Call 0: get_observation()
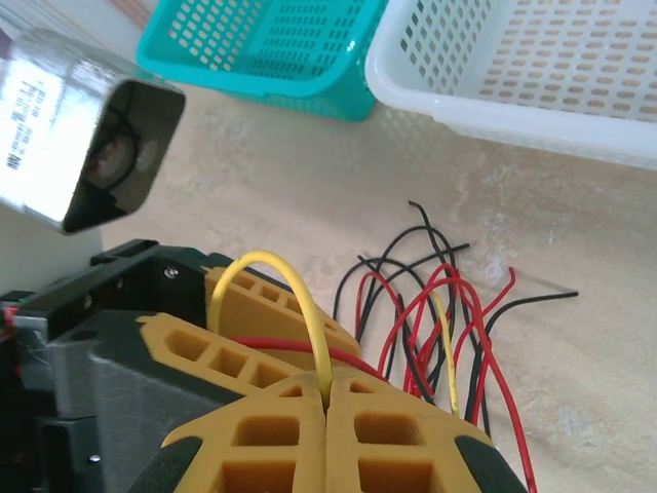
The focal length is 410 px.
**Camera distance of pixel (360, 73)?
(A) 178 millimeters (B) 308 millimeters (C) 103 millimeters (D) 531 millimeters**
B

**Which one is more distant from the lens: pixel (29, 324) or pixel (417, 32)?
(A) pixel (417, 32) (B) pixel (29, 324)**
A

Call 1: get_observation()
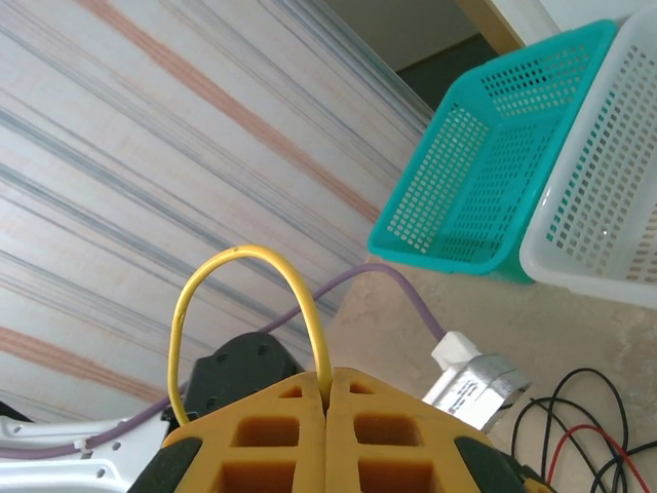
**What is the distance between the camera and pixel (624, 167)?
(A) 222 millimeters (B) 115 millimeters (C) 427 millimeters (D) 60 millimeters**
C

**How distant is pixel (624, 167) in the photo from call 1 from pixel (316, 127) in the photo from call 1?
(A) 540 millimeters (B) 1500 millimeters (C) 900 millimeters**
A

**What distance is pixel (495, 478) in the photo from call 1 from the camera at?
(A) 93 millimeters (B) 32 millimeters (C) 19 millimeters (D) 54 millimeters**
D

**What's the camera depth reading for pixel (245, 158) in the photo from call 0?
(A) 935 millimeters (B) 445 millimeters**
B

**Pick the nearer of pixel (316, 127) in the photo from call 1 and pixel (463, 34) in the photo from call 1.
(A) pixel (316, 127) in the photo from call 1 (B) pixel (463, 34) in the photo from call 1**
A

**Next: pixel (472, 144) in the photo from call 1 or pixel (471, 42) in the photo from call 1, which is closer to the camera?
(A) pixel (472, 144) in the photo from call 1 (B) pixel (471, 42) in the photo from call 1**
A

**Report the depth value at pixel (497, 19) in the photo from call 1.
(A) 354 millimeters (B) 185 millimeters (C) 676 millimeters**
C

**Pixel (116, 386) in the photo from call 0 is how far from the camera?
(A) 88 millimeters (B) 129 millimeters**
A

